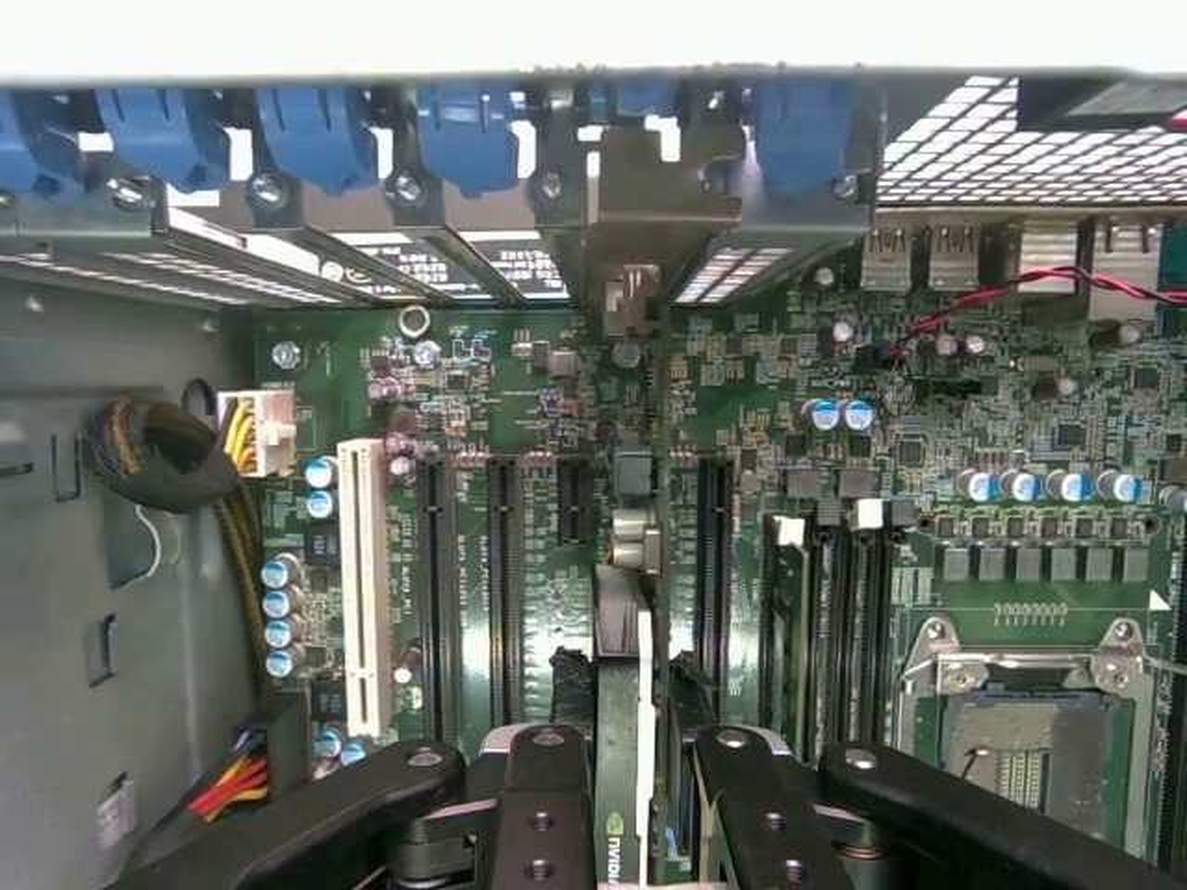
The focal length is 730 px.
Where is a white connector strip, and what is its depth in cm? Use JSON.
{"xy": [360, 455], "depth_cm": 20.3}
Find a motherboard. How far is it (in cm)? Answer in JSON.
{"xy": [781, 514], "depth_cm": 21.5}
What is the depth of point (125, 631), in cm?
17.0
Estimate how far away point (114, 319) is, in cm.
16.4
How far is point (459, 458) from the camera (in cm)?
21.6
